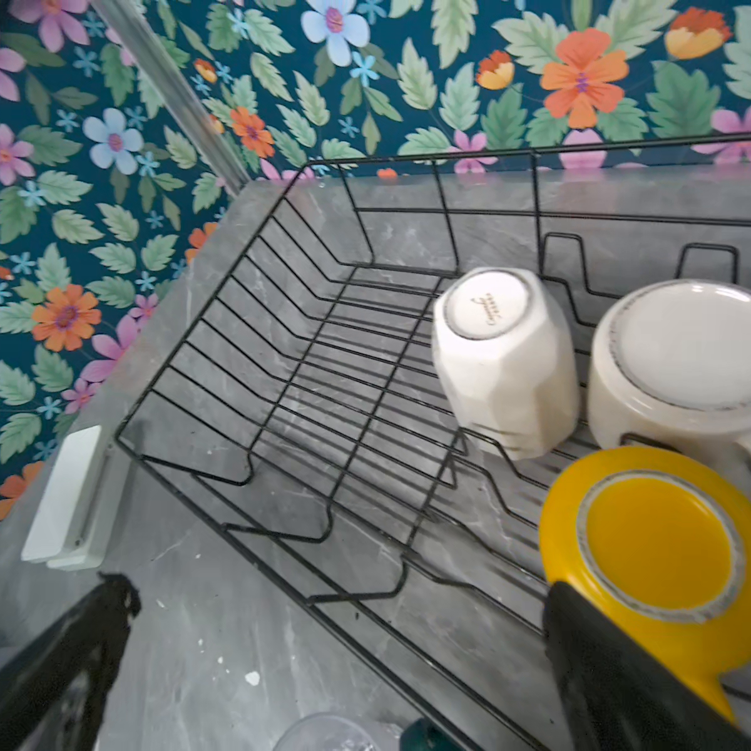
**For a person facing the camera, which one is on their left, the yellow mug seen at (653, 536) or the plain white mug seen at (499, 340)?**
The yellow mug

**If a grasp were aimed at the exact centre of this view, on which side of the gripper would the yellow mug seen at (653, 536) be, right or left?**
Right

